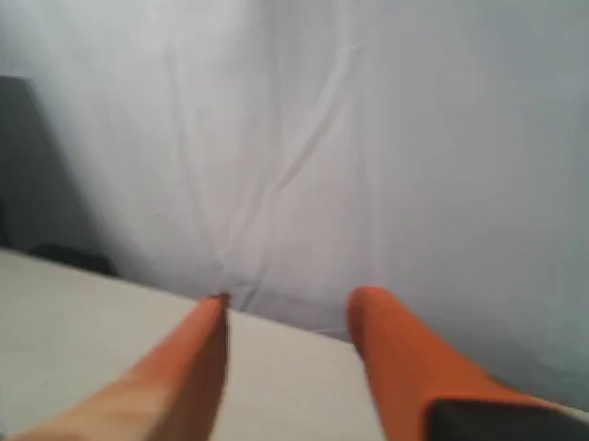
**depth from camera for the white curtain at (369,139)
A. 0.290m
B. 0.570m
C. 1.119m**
B

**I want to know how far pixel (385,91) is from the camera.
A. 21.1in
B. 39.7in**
A

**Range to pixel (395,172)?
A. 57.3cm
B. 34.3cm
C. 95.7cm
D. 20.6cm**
A

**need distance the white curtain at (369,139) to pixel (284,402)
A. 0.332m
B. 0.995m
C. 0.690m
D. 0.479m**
A

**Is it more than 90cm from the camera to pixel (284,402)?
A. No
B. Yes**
A

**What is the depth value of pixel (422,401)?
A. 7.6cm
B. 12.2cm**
A

